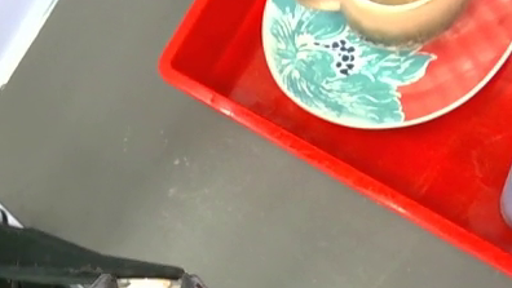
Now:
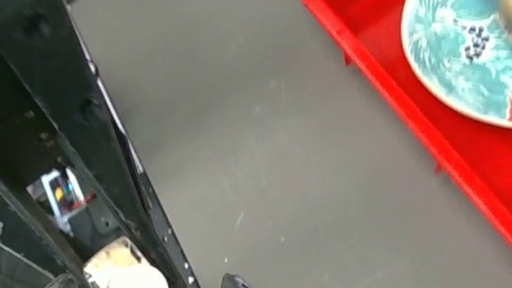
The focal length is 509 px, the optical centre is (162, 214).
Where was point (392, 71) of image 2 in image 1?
[277, 112]
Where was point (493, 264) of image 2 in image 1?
[454, 260]
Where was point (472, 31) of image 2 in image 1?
[336, 47]
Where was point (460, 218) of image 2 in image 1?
[404, 227]
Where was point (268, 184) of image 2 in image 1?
[210, 261]
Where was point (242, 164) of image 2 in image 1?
[178, 251]
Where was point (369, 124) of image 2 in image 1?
[280, 167]
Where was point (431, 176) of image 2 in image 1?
[359, 196]
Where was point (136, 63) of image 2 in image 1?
[42, 189]
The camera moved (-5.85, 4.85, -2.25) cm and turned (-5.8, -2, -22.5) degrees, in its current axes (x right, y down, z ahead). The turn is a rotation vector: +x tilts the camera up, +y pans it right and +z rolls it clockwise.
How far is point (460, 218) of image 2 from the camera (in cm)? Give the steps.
In image 1: (404, 227)
Lens distortion: small
With the camera's turn undone = (404, 227) rotated by (5.8, 2, 22.5) degrees = (410, 273)
Disparity in y = 273 - 218 = 55 px
Pixels from centre = 273 - 214 = 59 px
Depth = (focal length · move down - pixels from centre · move ahead) / disparity = (509 · 4.85 - 59 · (-2.25)) / 55 = (2468.65 - (-132.75)) / 55 = 2601.4 / 55 = 47.3 cm
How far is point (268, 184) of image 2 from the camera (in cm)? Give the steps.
In image 1: (210, 261)
Lens distortion: small
With the camera's turn undone = (210, 261) rotated by (5.8, 2, 22.5) degrees = (216, 229)
Disparity in x = 216 - 268 = -52 px
Pixels from centre = 216 - 162 = 54 px
Depth = (focal length · move right - pixels from centre · move ahead) / disparity = (509 · (-5.85) - 54 · (-2.25)) / (-52) = (-2977.65 - (-121.5)) / (-52) = -2856.15 / (-52) = 54.9 cm
